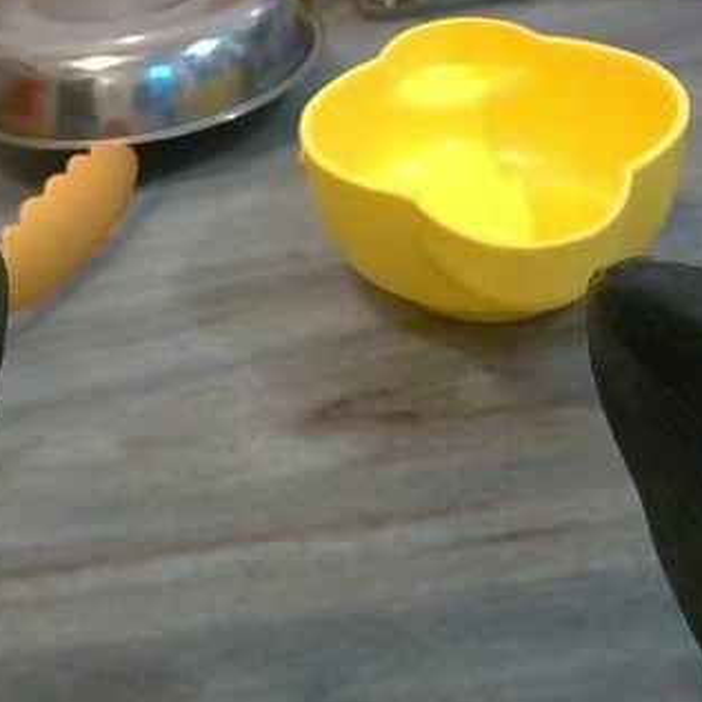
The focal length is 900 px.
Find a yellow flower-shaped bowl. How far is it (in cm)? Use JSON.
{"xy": [492, 158], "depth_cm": 30.4}
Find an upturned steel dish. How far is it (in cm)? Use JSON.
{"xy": [134, 45], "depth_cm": 36.4}
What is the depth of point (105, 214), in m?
0.319
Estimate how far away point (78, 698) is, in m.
0.180
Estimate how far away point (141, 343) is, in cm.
27.5
